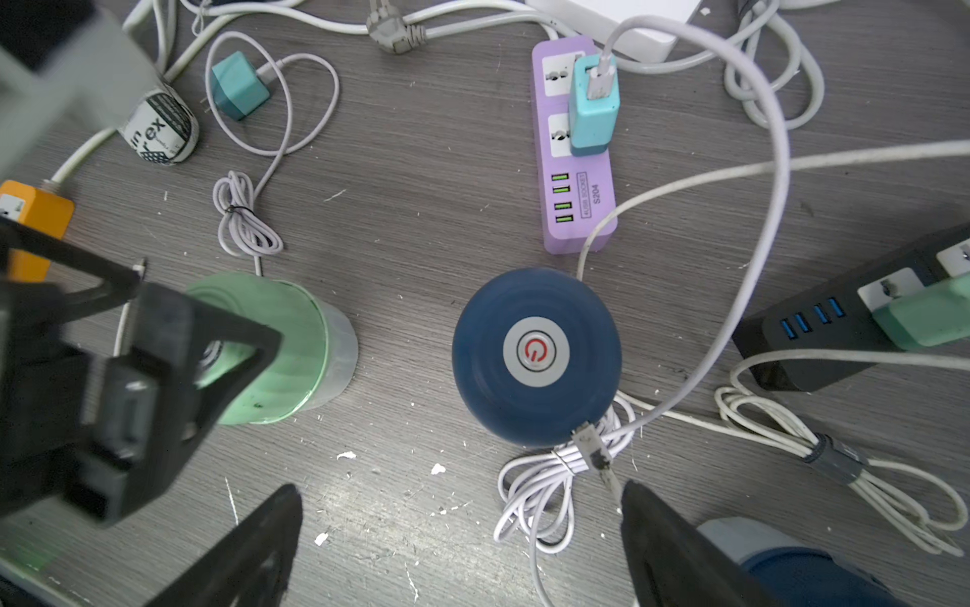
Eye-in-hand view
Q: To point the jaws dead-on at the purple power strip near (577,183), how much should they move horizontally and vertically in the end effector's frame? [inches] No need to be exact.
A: 3 in to the right and 2 in up.
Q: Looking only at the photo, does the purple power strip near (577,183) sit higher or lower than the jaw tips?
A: Higher.
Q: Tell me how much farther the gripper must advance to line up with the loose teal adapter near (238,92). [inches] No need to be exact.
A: Approximately 12 in.
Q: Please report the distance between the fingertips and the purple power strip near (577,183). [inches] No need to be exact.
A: Approximately 9 in.
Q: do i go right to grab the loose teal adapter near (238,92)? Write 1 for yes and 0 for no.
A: 0
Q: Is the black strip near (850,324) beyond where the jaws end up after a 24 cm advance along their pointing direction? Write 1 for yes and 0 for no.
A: 0
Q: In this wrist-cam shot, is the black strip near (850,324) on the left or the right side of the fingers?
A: Right.
